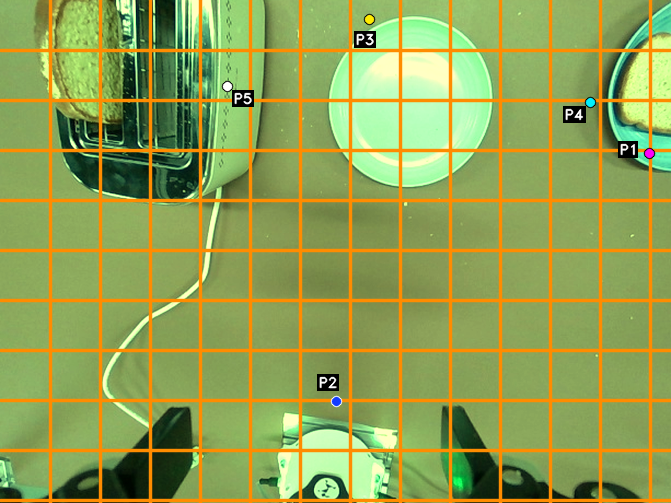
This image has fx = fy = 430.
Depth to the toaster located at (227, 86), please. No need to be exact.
About 41 cm.
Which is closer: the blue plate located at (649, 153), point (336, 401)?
The blue plate located at (649, 153).
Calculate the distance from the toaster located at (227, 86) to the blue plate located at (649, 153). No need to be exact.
About 51 cm.
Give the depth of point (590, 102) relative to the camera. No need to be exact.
About 52 cm.
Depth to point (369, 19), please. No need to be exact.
About 51 cm.
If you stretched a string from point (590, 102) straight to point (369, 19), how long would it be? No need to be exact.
About 29 cm.
